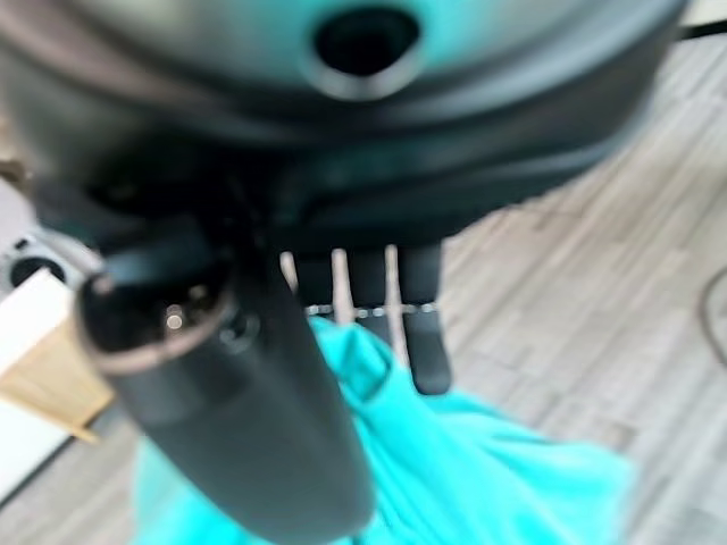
The picture puts the spot at (x=195, y=501) at a depth of 10 centimetres.
The depth at the spot at (x=83, y=183) is 5 centimetres.
The spot at (x=161, y=526) lies at roughly 10 centimetres from the camera.
Along the camera's viewing axis, the spot at (x=249, y=102) is 4 centimetres out.
The range from the camera to the spot at (x=59, y=223) is 5 centimetres.
From the lens, the spot at (x=394, y=49) is about 4 centimetres away.
